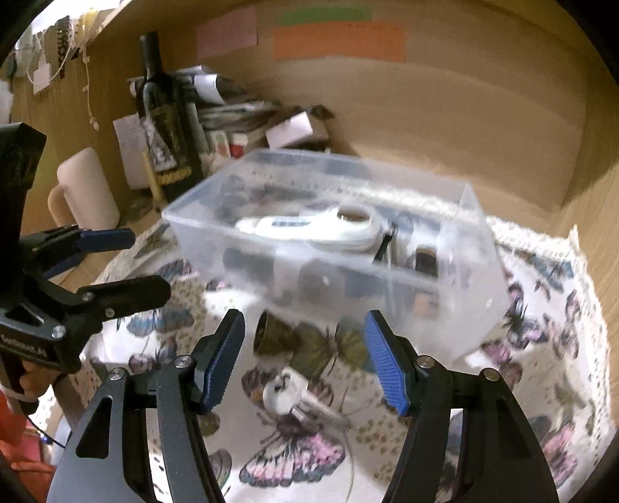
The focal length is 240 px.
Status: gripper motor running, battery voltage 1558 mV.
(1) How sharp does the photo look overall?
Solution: The photo looks somewhat soft and grainy, with fine details smeared.
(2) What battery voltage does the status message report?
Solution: 1558 mV
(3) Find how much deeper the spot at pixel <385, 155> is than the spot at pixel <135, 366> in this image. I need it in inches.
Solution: approx. 7.5in
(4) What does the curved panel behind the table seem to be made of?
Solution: Wood or wood veneer
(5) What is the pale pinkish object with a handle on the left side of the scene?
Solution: It looks like a mug.
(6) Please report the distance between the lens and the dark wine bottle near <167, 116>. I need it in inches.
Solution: approx. 9.5in
